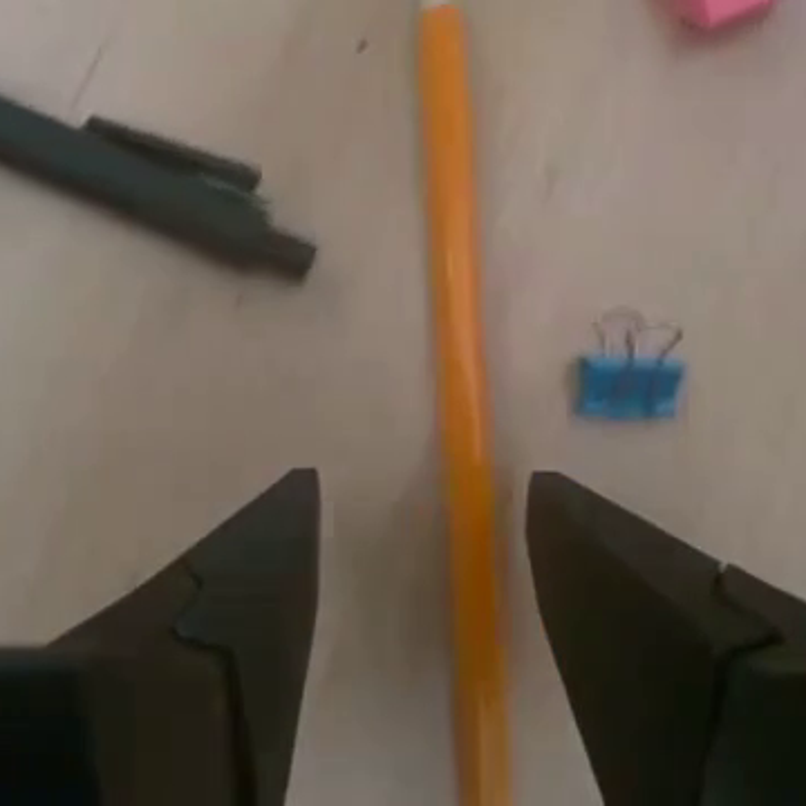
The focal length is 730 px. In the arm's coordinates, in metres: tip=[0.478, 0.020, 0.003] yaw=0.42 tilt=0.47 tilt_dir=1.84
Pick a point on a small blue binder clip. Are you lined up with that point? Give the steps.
Small blue binder clip: at (625, 381)
Where the gripper would land: (416, 520)
Error right in the image: about 0.032 m
Error up in the image: about 0.021 m
Image right, in the arm's axes = (cos(yaw), sin(yaw)) = (cos(0.42), sin(0.42)) = (0.913, 0.408)
Image up, in the arm's axes = (-sin(yaw), cos(yaw)) = (-0.408, 0.913)
Move = error right * image right + error up * image up = 0.032 * (0.913, 0.408) + 0.021 * (-0.408, 0.913) = (0.021, 0.032) m
New position = tip + move = (0.478, 0.020) + (0.021, 0.032) = (0.499, 0.052) m
Length of the move = sqrt(0.021^2 + 0.032^2) = 0.038 m
Lined up (within 0.02 m)? 0.038 >= 0.02, so no
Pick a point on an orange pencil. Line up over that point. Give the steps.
Orange pencil: at (457, 336)
Where the gripper would land: (416, 520)
Error right in the image: about 0.006 m
Error up in the image: about 0.027 m
Image right, in the arm's axes = (cos(yaw), sin(yaw)) = (cos(0.42), sin(0.42)) = (0.913, 0.408)
Image up, in the arm's axes = (-sin(yaw), cos(yaw)) = (-0.408, 0.913)
Move = error right * image right + error up * image up = 0.006 * (0.913, 0.408) + 0.027 * (-0.408, 0.913) = (-0.006, 0.027) m
New position = tip + move = (0.478, 0.020) + (-0.006, 0.027) = (0.472, 0.047) m
Length of the move = sqrt((-0.006)^2 + 0.027^2) = 0.028 m
Lined up before the move (within 0.02 m)? 0.028 >= 0.02, so no
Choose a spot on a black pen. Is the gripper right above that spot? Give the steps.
Black pen: at (19, 130)
Where the gripper would land: (416, 520)
Error right in the image: about -0.058 m
Error up in the image: about 0.056 m
Image right, in the arm's axes = (cos(yaw), sin(yaw)) = (cos(0.42), sin(0.42)) = (0.913, 0.408)
Image up, in the arm's axes = (-sin(yaw), cos(yaw)) = (-0.408, 0.913)
Move = error right * image right + error up * image up = -0.058 * (0.913, 0.408) + 0.056 * (-0.408, 0.913) = (-0.076, 0.027) m
New position = tip + move = (0.478, 0.020) + (-0.076, 0.027) = (0.402, 0.047) m
Length of the move = sqrt((-0.076)^2 + 0.027^2) = 0.081 m
Lined up (within 0.02 m)? 0.081 >= 0.02, so no
